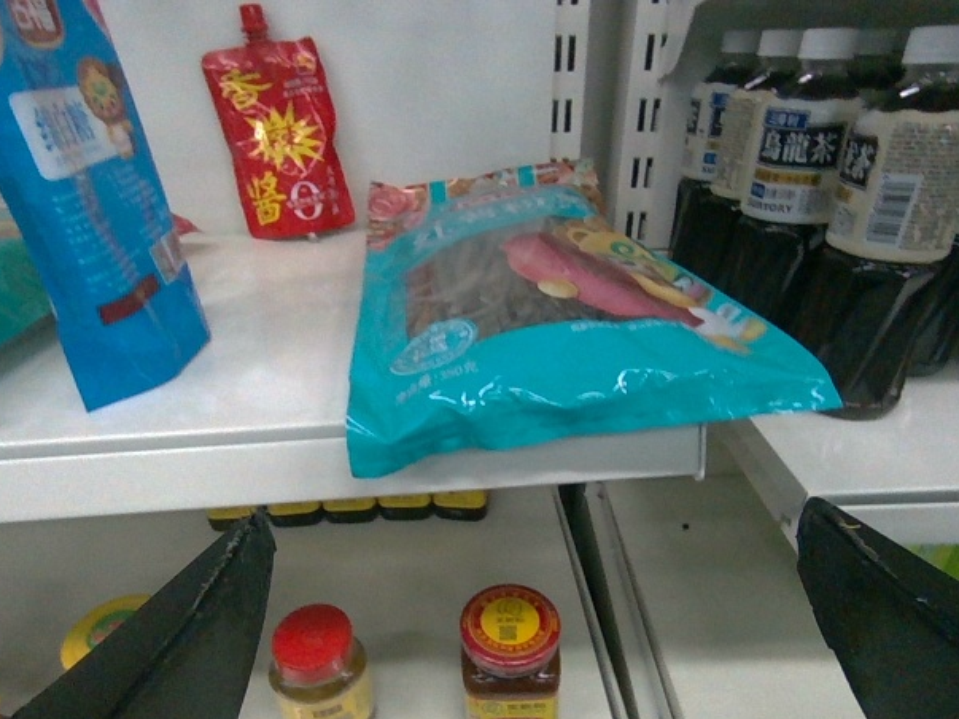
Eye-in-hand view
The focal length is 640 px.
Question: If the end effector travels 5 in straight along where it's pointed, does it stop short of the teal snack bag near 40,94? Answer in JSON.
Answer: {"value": true}

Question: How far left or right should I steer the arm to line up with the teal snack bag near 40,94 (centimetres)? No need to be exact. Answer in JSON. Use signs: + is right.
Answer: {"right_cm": -18}

